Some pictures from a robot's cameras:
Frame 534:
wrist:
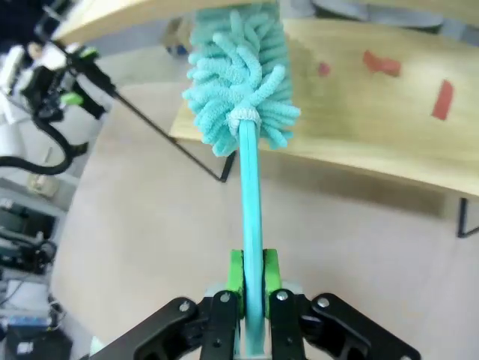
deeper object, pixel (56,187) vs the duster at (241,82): Pixel (56,187)
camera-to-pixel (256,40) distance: 141 mm
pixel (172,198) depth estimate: 487 mm
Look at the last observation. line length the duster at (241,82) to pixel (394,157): 164 mm
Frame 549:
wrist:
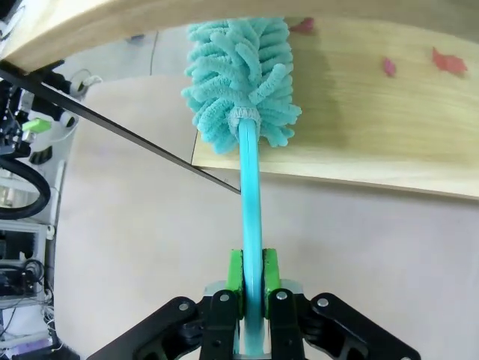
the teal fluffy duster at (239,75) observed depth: 133 mm
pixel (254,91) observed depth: 135 mm
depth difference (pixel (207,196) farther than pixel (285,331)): 319 mm
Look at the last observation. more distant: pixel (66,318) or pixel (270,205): Pixel (66,318)
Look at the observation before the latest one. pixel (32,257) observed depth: 1550 mm
